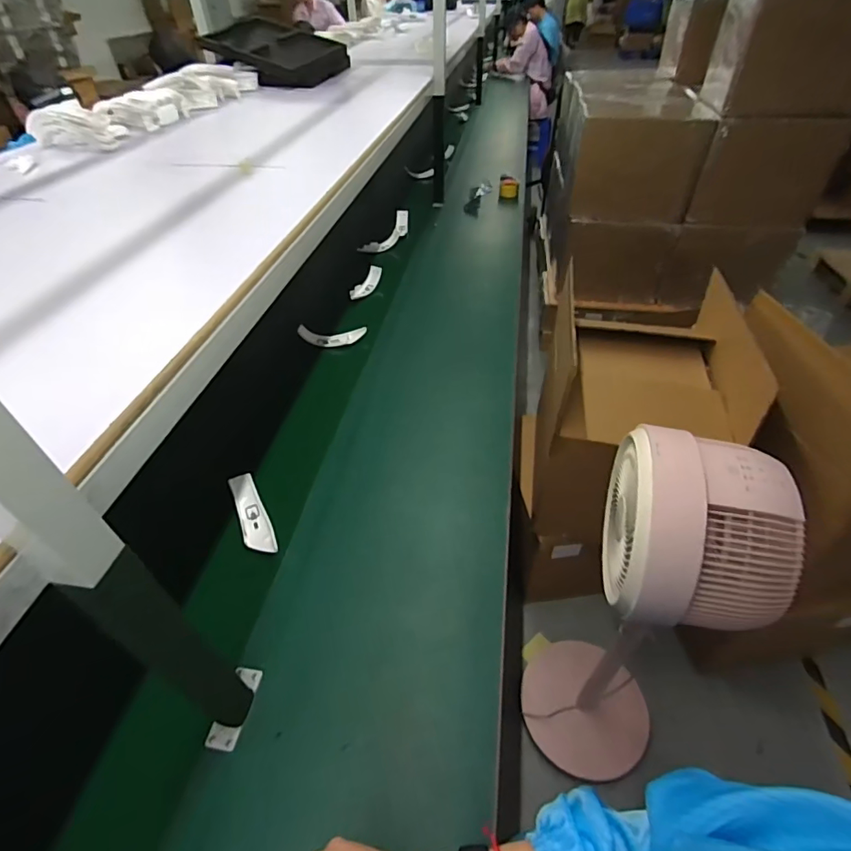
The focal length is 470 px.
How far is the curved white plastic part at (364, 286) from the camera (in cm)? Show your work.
Edges: (381, 267), (353, 301)
Physical size: about 14.5 cm
Size in the image = sqrt((381 - 353)^2 + (301 - 267)^2) = 44 px
Distance = focal length * physical size / size in the image = 470 * 14.5 / 44 = 154.9 cm
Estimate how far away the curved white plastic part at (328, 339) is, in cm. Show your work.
Edges: (297, 332), (365, 334)
Physical size: about 19.4 cm
Size in the image = sqrt((365 - 297)^2 + (334 - 332)^2) = 68 px
Distance = focal length * physical size / size in the image = 470 * 19.4 / 68 = 134.1 cm
